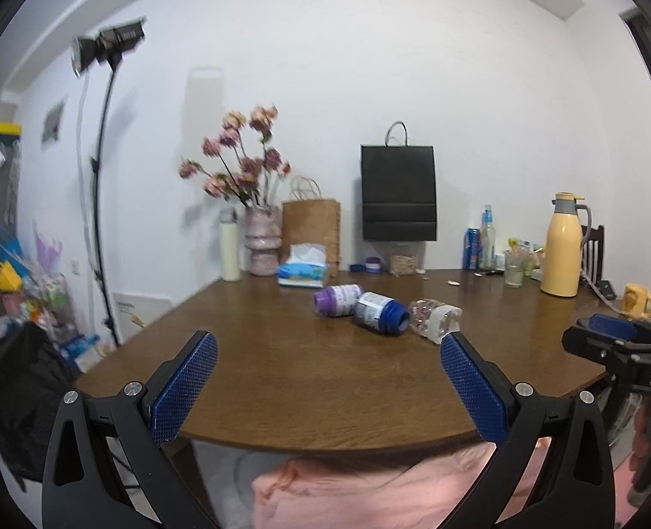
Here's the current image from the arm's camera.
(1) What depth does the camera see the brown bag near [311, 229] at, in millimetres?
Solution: About 898 mm.
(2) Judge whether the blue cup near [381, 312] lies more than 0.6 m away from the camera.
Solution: No.
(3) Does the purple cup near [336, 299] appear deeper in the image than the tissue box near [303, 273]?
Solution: No.
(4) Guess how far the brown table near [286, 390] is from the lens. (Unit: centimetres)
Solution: About 30.8 cm.
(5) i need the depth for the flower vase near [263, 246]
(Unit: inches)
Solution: About 34.3 in.
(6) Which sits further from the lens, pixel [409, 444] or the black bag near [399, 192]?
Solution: The black bag near [399, 192].
